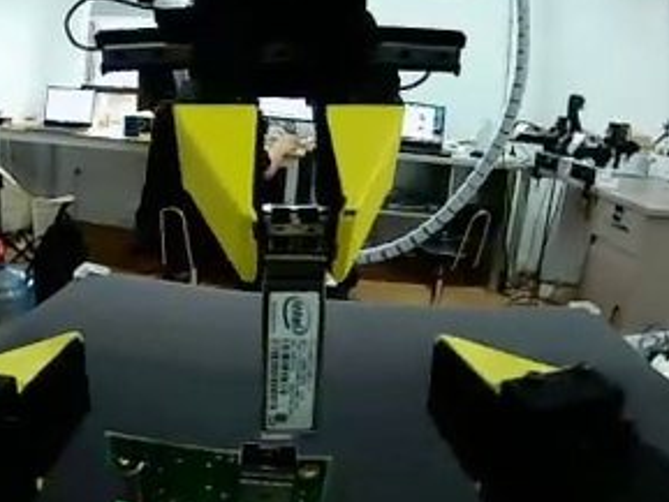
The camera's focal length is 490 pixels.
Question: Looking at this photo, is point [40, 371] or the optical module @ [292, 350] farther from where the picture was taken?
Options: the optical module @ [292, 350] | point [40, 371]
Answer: the optical module @ [292, 350]

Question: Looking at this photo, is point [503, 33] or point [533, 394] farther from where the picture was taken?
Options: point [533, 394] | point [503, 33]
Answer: point [503, 33]

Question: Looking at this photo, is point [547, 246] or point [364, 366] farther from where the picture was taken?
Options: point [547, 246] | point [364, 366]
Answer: point [547, 246]

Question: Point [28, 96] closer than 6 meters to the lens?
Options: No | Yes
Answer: Yes

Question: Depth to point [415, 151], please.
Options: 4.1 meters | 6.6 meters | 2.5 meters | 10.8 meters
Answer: 2.5 meters

